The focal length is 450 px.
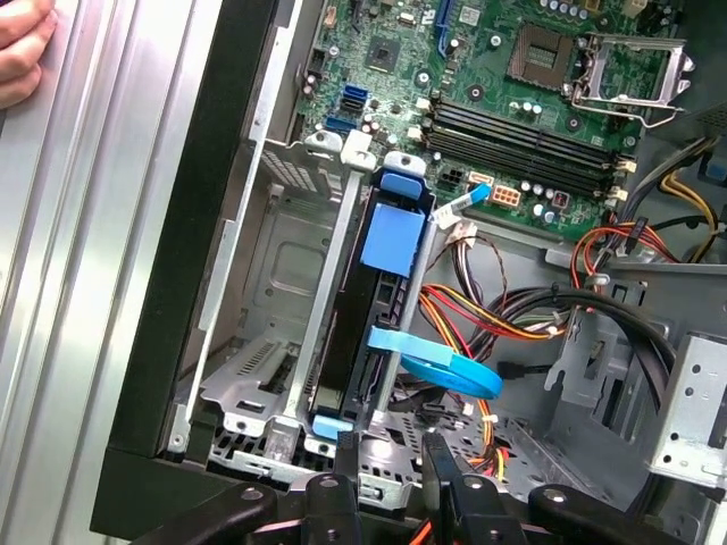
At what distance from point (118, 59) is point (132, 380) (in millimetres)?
278

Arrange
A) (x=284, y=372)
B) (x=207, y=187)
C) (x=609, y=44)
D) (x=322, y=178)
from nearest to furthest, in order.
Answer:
(x=207, y=187), (x=322, y=178), (x=284, y=372), (x=609, y=44)

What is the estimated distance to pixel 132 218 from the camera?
0.340 m

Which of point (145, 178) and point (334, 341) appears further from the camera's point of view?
point (145, 178)

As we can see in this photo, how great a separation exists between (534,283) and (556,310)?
0.026 m

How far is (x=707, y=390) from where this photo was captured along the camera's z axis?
7.35 inches

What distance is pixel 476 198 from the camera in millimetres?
277

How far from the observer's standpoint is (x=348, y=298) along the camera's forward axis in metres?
0.190

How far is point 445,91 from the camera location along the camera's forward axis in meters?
0.321

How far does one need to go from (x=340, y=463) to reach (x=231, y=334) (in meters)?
0.207

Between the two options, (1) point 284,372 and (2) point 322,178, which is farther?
(1) point 284,372

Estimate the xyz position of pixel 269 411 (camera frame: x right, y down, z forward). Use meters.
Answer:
(-0.042, 0.060, 0.201)

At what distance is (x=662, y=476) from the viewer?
0.670 ft

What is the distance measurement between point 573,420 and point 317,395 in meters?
0.213

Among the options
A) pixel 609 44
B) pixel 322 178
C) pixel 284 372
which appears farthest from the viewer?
pixel 609 44

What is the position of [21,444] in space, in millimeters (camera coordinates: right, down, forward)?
(-266, 129, 345)

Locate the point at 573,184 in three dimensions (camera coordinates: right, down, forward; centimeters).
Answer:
(15.0, -6.7, 32.0)

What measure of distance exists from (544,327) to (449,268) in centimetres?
7.9

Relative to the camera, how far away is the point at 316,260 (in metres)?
0.339

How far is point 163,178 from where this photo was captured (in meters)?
0.339

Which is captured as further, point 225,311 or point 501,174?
point 501,174

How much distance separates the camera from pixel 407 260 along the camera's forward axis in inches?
7.33

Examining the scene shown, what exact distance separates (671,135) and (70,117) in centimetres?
44.6
